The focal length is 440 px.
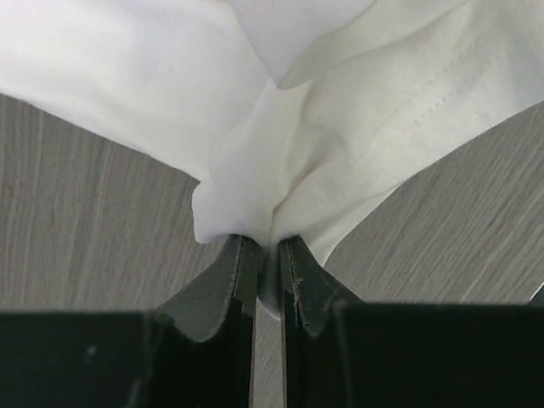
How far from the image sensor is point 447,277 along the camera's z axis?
0.220 m

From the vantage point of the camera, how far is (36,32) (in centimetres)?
20.1

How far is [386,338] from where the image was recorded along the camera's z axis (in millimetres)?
33

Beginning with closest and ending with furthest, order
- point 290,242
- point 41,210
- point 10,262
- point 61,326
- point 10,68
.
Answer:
point 61,326, point 290,242, point 10,68, point 41,210, point 10,262

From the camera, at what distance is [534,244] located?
0.672 ft

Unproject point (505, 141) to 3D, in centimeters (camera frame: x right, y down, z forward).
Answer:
(10.0, -2.7, 18.5)

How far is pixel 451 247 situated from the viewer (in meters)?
0.213

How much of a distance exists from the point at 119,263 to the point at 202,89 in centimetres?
11.5

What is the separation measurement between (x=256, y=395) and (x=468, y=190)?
180 millimetres

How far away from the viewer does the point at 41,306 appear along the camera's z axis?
0.278 meters

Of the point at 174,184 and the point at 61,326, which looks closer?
the point at 61,326

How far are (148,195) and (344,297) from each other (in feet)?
0.533

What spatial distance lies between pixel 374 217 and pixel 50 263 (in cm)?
18.8

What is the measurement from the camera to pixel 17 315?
1.37 inches

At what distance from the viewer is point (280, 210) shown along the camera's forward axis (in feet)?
0.462

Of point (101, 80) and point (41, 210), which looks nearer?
point (101, 80)

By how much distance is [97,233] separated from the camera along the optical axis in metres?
0.245

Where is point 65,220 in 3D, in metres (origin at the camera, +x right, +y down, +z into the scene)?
(-0.114, 0.009, 0.244)

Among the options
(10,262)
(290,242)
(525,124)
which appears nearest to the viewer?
(290,242)

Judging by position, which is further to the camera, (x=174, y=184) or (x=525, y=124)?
(x=174, y=184)

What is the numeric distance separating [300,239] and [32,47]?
0.535 feet

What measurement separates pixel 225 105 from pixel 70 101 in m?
0.075

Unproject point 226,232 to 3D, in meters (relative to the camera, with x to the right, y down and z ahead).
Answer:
(-0.015, 0.009, 0.145)
